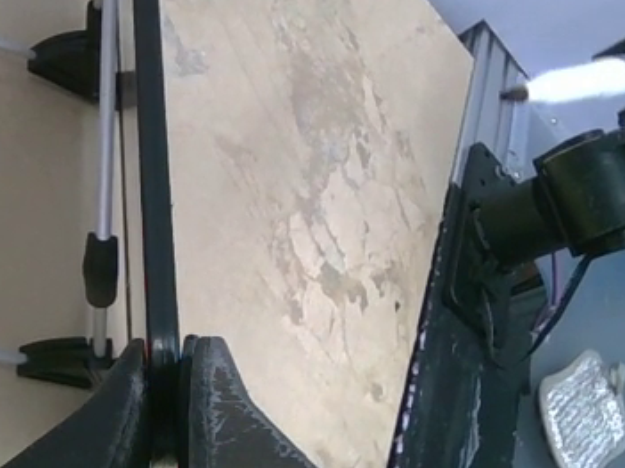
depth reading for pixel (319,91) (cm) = 57.6
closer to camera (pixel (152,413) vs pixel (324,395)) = pixel (152,413)
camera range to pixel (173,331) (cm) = 13.3
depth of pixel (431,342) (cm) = 56.0
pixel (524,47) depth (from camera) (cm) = 86.4
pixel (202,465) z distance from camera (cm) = 8.5
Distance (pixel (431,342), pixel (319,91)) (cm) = 20.1
